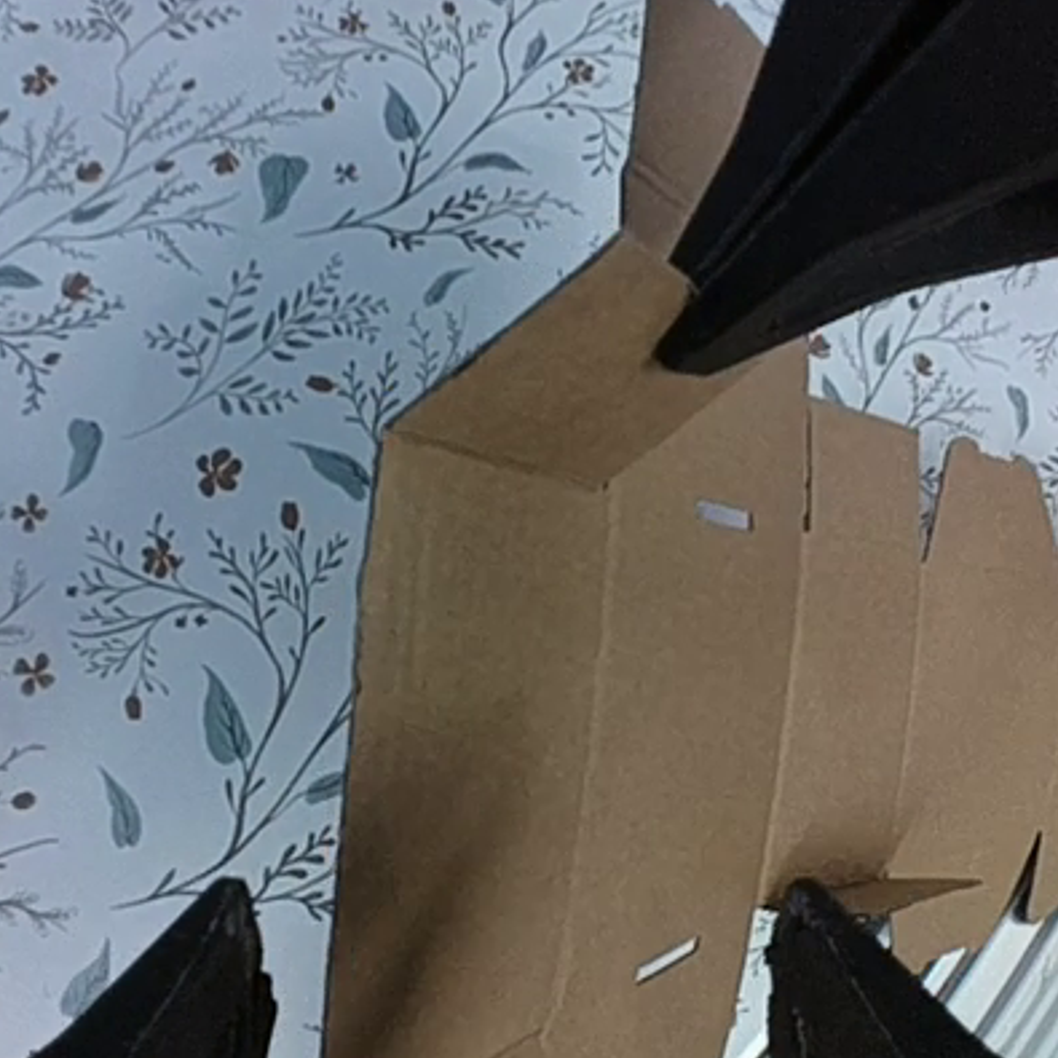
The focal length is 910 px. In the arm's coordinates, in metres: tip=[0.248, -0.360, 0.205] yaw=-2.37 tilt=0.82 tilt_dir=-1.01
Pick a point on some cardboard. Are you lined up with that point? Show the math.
Cardboard: at (673, 678)
Going straight down, the gripper lands at: (464, 899)
Gap right in the image ≈ 0.046 m
Gap up in the image ≈ 0.039 m
Image right, in the arm's axes = (cos(yaw), sin(yaw)) = (cos(-2.37), sin(-2.37)) = (-0.717, -0.697)
Image up, in the arm's axes = (-sin(yaw), cos(yaw)) = (0.697, -0.717)
Move = gap right × image right + gap up × image up = 0.046 × (-0.717, -0.697) + 0.039 × (0.697, -0.717) = (-0.006, -0.060) m
New position = tip + move = (0.248, -0.360) + (-0.006, -0.060) = (0.242, -0.420) m
Distance to move = √((-0.006)² + (-0.060)²) = 0.060 m
Lined up (within 0.02 m)? 0.060 ≥ 0.02, so no
